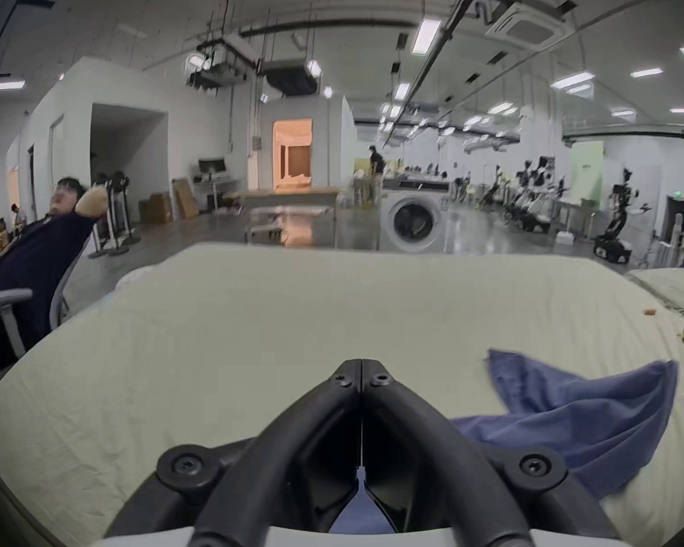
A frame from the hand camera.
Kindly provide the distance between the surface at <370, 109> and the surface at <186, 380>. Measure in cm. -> approx 876.5cm
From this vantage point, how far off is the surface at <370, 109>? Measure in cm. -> About 704.8cm from the camera.
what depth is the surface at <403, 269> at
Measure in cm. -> 78.1cm from the camera.
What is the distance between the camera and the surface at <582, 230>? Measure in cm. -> About 377.5cm from the camera.
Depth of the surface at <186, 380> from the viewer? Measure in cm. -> Maybe 33.4cm.
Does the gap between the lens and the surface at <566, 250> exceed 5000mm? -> no
